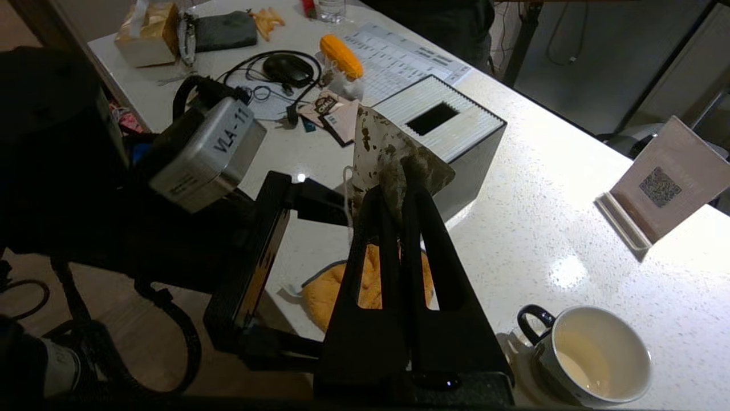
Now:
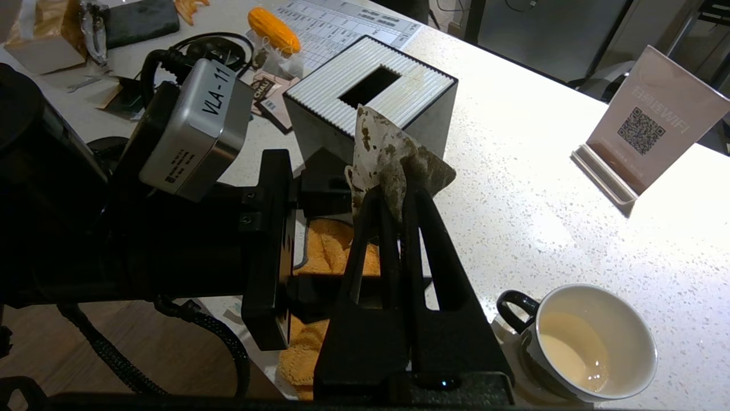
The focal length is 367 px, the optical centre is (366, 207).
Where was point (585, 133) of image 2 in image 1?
[610, 183]
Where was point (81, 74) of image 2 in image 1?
[171, 71]
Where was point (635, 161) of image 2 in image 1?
[652, 213]
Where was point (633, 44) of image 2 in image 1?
[662, 109]
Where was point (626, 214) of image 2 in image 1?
[639, 259]
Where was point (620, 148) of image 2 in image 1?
[639, 200]
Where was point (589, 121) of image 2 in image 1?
[615, 173]
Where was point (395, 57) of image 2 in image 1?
[455, 96]
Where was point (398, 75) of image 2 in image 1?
[456, 112]
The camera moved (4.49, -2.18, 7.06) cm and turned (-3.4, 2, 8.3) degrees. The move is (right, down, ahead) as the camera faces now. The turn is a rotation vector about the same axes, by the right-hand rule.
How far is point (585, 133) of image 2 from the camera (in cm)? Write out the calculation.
In image 1: (610, 183)
Lens distortion: small
Corrected for the turn = (610, 183) rotated by (3.4, -2, -8.3) degrees = (586, 128)
Parallax in y = 128 − 133 = -5 px, too small to triangulate
Estimated depth ≈ 53.4 cm
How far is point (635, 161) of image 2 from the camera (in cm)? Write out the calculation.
In image 1: (652, 213)
Lens distortion: small
Corrected for the turn = (652, 213) rotated by (3.4, -2, -8.3) degrees = (629, 152)
Parallax in y = 152 − 161 = -9 px, too small to triangulate
Estimated depth ≈ 44.9 cm
